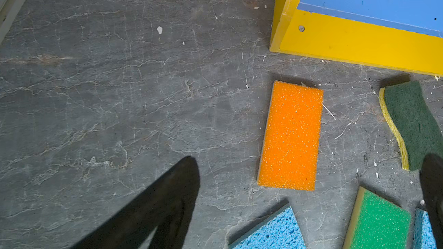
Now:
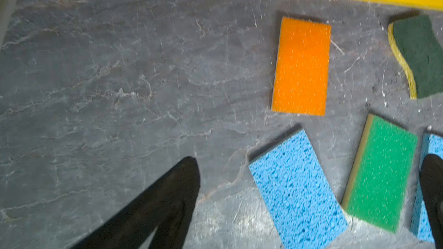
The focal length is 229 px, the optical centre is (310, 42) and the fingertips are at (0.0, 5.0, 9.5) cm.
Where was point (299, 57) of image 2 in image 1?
[289, 124]
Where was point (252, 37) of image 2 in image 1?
[242, 99]
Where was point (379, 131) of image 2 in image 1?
[371, 209]
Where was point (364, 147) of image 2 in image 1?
[354, 227]
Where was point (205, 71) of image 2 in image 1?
[189, 136]
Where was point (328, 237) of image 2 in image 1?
out of view
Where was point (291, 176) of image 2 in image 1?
out of view
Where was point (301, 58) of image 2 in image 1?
[291, 125]
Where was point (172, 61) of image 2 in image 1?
[155, 125]
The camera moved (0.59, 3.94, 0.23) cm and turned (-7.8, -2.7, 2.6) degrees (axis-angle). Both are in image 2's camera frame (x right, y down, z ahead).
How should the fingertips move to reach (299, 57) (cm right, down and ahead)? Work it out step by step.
Same point in image 1: (289, 124)
Lens distortion: small, but non-square pixels can throw off triangulation
Depth ~ 29.9 cm
Right of the camera = (x - centre x) * depth / focal length = (299 - 310) * 29.9 / 229 = -1.4 cm
Down from the camera = (y - centre y) * depth / focal length = (57 - 42) * 29.9 / 229 = 2.0 cm
Offset = (right, down, depth) - fingertips = (-1.4, 2.0, 29.9) - (0.0, 5.0, 9.5) = (-1.4, -3.0, 20.4) cm
Between the fingers? no
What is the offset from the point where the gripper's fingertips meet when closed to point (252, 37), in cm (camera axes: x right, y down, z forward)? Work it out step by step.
Same point in image 1: (242, 99)
Lens distortion: small, but non-square pixels can throw off triangulation
Depth ~ 31.3 cm
Right of the camera = (x - centre x) * depth / focal length = (252 - 310) * 31.3 / 229 = -7.9 cm
Down from the camera = (y - centre y) * depth / focal length = (37 - 42) * 31.3 / 229 = -0.7 cm
Offset = (right, down, depth) - fingertips = (-7.9, -0.7, 31.3) - (0.0, 5.0, 9.5) = (-7.9, -5.7, 21.8) cm
Between the fingers? no
